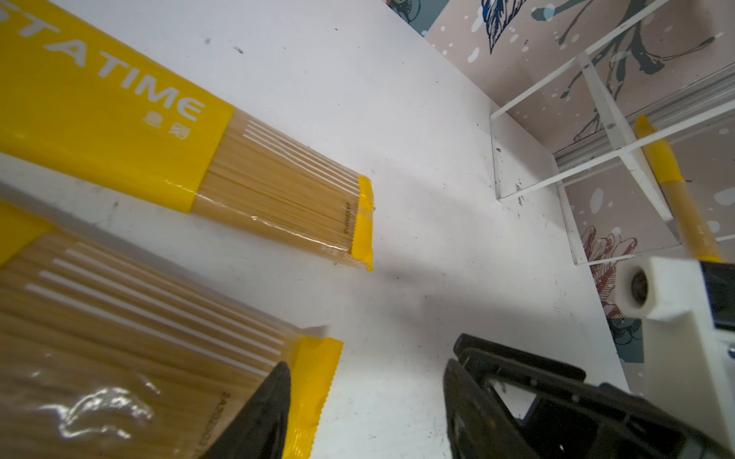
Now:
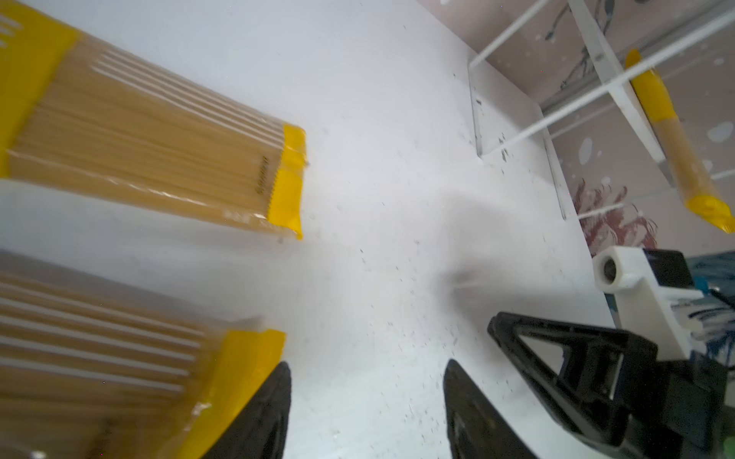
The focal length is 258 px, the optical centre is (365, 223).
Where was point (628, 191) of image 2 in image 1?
[638, 243]
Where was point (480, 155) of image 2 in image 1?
[499, 198]
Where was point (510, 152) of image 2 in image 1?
[526, 198]
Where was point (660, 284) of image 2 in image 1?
moved
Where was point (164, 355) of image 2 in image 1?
[261, 347]
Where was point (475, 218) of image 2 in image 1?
[493, 257]
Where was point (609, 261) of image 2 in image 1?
moved
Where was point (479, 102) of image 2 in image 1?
[499, 150]
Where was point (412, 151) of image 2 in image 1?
[441, 192]
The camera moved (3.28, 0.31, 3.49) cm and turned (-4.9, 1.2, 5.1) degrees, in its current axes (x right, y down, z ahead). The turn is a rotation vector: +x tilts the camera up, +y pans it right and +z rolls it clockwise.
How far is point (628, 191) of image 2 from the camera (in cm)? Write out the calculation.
Same point in image 1: (638, 243)
Lens distortion: small
Corrected for the turn = (638, 243) rotated by (4.9, -1.2, -5.1) degrees = (627, 197)
Parallax in y = 197 − 191 = 6 px, too small to triangulate
Depth by eye ≈ 57.8 cm
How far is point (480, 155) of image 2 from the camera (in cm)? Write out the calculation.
Same point in image 1: (499, 198)
Lens distortion: small
Corrected for the turn = (499, 198) rotated by (4.9, -1.2, -5.1) degrees = (490, 164)
Parallax in x = 490 − 480 = 10 px
Pixels from centre = 490 − 365 = 125 px
Depth = (focal length × move right − pixels from centre × move ahead) ÷ parallax = (258 × 3.28 − 125 × 3.49) ÷ 10 = (846.24 − 436.25) ÷ 10 = 409.99 ÷ 10 = 41.0 cm
